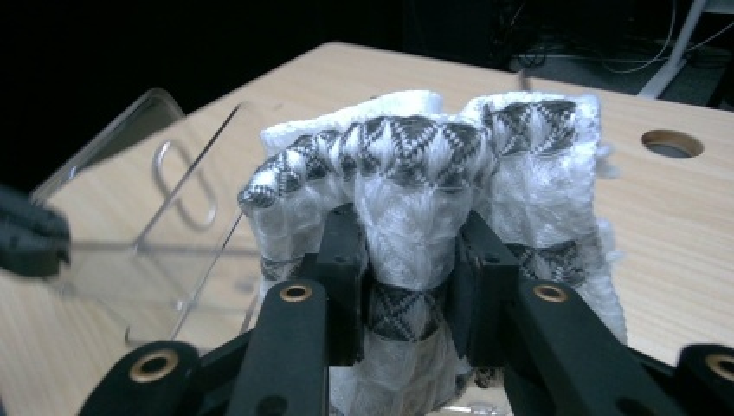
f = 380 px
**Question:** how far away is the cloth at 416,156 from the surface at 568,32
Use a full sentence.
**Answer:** The Euclidean distance from the surface at 568,32 to the cloth at 416,156 measures 2.120m.

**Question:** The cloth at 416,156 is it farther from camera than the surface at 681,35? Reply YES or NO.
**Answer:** NO

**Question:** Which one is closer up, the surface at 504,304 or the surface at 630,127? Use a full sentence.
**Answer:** Of the surface at 504,304 and the surface at 630,127, the camera is closer to the surface at 504,304.

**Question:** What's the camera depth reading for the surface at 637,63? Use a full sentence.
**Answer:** The surface at 637,63 is at a depth of 1.672m.

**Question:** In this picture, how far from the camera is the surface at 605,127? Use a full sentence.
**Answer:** The picture puts the surface at 605,127 at a depth of 0.399m.

